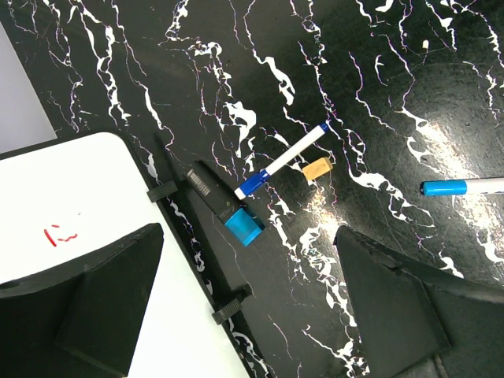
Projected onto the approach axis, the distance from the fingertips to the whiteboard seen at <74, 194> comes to 10.3 cm.
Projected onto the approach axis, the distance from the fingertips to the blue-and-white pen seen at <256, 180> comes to 12.6 cm.
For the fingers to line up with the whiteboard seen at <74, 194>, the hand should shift 16.9 cm to the left.
